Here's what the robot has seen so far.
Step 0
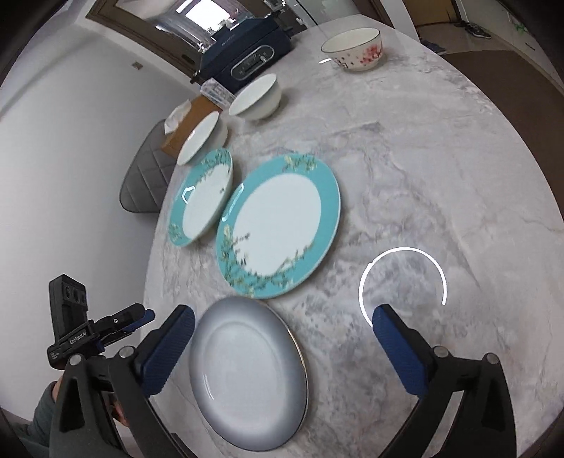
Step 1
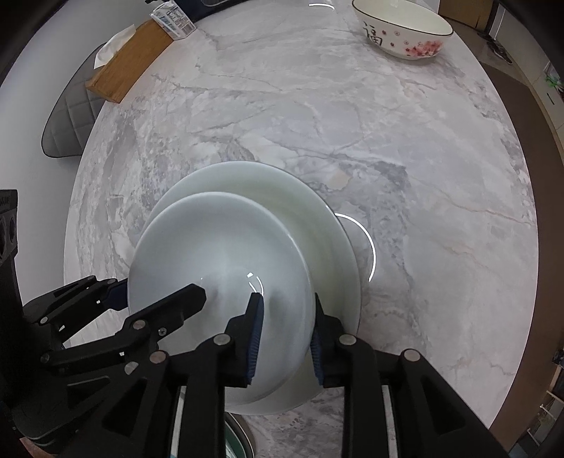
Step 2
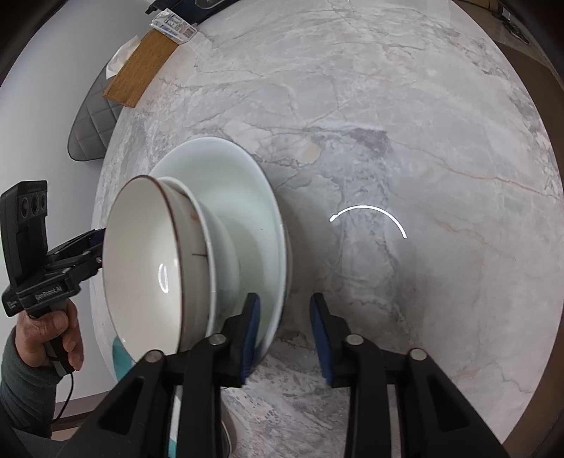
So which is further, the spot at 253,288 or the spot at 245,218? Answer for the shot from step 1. spot at 253,288
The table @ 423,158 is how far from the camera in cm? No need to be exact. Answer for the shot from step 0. 19
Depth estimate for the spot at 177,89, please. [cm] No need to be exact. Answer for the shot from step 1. 24
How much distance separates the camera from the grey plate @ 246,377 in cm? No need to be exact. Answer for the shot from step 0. 24
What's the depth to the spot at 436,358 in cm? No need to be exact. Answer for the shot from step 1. 12
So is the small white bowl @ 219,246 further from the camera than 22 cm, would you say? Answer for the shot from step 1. no
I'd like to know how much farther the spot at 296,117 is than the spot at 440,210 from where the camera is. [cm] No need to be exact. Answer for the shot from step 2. 5
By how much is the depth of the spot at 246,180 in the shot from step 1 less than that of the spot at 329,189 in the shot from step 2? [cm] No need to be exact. 3
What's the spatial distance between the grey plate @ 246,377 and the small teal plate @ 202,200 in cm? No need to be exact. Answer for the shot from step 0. 36
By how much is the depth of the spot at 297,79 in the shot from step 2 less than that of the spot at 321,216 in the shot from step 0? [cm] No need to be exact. 8
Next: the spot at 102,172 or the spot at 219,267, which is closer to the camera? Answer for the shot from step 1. spot at 219,267
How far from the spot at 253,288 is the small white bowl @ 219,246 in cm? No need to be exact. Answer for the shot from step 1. 4
